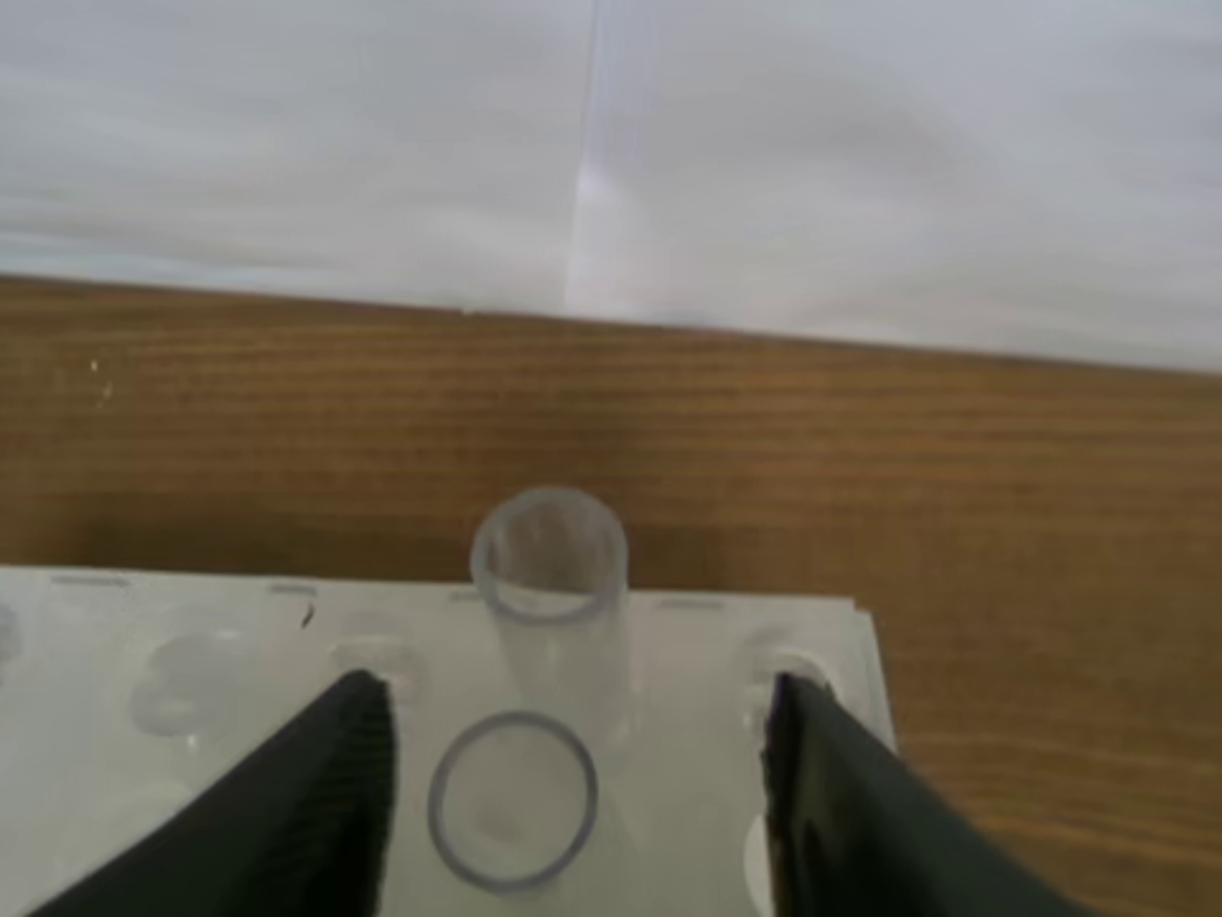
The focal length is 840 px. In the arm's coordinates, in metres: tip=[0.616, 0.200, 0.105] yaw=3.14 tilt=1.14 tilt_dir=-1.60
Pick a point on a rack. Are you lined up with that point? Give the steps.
Rack: pixel (70, 689)
Going straight down, the gripper lands at: (566, 794)
Offset right in the picture: about -0.074 m
Offset up in the picture: about 0.010 m
Picture right, in the arm's axes = (cos(yaw), sin(yaw)) = (cos(3.14), sin(3.14)) = (-1.000, 0.002)
Picture up, in the arm's axes = (-sin(yaw), cos(yaw)) = (-0.002, -1.000)
Move = offset right * picture right + offset up * picture up = -0.074 * (-1.000, 0.002) + 0.010 * (-0.002, -1.000) = (0.074, -0.010) m
New position = tip + move = (0.616, 0.200) + (0.074, -0.010) = (0.690, 0.190) m
Distance to move = sqrt(0.074^2 + (-0.010)^2) = 0.075 m
Lined up (within 0.02 m)? 0.075 >= 0.02, so no
